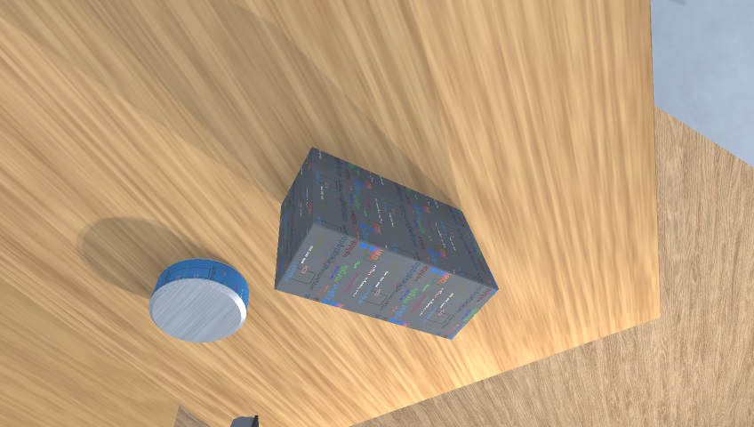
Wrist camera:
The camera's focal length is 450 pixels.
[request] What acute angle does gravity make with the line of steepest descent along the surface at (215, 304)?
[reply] about 90 degrees
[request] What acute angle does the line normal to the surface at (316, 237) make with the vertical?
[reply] about 0 degrees
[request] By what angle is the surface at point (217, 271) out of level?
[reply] about 90 degrees
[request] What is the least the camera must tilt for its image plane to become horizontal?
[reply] about 37 degrees
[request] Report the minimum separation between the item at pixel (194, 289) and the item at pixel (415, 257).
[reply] about 83 millimeters
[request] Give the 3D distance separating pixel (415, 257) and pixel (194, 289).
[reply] about 205 millimeters
